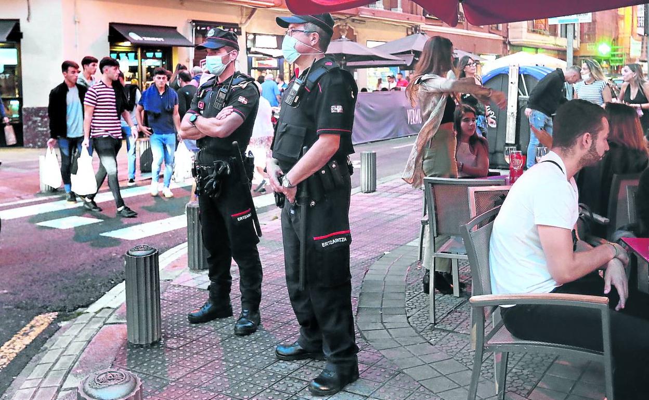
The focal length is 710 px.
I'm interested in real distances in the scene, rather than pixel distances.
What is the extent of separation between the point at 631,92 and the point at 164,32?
13.7m

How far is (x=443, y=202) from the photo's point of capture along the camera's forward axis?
500cm

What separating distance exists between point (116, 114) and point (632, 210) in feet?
21.9

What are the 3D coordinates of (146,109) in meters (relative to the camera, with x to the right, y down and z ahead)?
(-2.67, -1.36, 10.64)

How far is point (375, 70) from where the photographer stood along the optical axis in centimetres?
3097

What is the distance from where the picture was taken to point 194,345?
4.77 metres

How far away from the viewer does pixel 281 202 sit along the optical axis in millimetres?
4242

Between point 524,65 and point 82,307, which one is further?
point 524,65

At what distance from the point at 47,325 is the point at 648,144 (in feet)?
16.3

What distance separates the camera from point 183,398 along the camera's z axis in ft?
13.1

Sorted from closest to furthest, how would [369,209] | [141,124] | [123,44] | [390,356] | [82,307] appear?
[390,356] → [82,307] → [369,209] → [141,124] → [123,44]

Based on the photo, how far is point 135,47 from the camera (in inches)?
826

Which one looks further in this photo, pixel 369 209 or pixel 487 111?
pixel 487 111

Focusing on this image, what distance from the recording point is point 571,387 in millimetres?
3961

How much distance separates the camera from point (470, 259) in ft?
11.3

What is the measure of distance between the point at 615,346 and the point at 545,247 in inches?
21.3

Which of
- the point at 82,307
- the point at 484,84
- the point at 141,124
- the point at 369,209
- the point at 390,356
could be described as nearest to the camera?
the point at 390,356

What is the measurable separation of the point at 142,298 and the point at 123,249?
3228 millimetres

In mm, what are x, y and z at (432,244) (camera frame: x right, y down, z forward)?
(787, 326, 5125)

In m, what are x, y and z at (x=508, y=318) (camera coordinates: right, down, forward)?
(0.89, 0.57, 3.42)

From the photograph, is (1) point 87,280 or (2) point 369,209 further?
(2) point 369,209

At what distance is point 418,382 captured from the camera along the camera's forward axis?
411 cm

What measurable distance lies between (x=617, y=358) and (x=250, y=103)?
286cm
